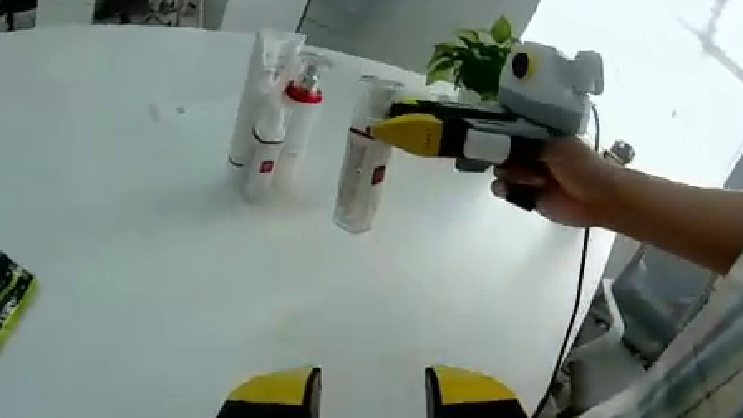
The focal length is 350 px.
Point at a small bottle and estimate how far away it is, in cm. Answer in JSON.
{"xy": [369, 156], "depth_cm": 25.0}
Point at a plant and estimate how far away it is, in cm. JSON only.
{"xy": [471, 62], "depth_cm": 94.8}
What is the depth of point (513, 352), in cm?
35.4
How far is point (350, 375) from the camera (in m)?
0.26
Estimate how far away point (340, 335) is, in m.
0.29
